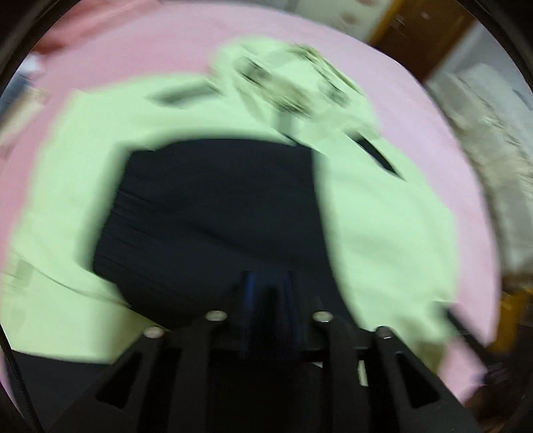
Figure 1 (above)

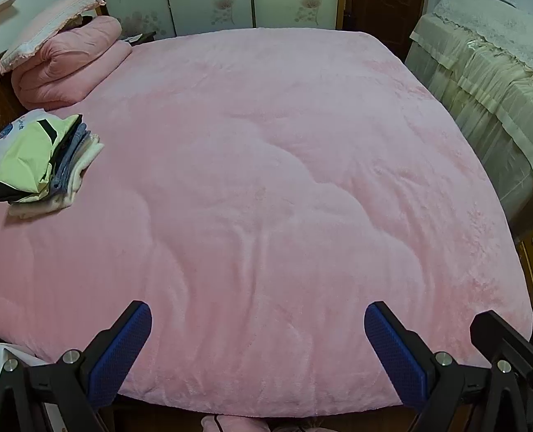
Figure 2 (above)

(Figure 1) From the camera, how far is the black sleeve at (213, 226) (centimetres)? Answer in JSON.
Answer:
{"value_cm": 12.7}
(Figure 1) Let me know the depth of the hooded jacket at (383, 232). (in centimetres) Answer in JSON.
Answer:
{"value_cm": 15.1}
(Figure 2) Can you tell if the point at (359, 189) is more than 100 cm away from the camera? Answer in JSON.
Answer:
{"value": false}
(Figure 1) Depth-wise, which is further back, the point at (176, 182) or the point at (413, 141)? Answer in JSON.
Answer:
{"value": "point at (413, 141)"}
